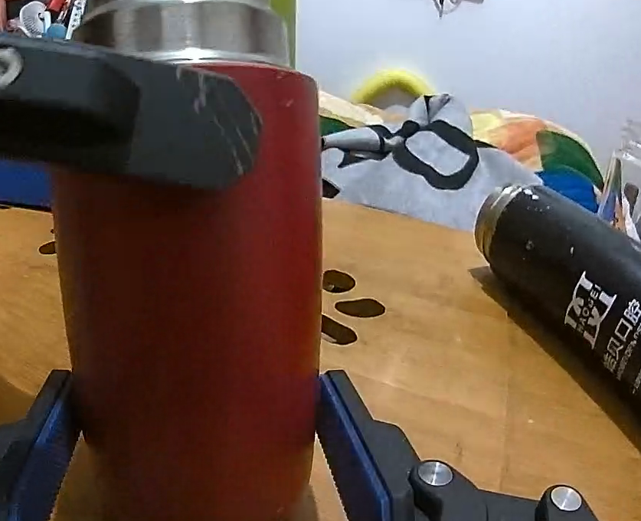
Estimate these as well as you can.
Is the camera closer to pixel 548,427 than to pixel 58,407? no
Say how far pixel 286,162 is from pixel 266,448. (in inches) 2.3 inches
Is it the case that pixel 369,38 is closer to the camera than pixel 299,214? no
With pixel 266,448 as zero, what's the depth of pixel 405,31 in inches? 59.3 inches
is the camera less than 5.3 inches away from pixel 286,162 yes
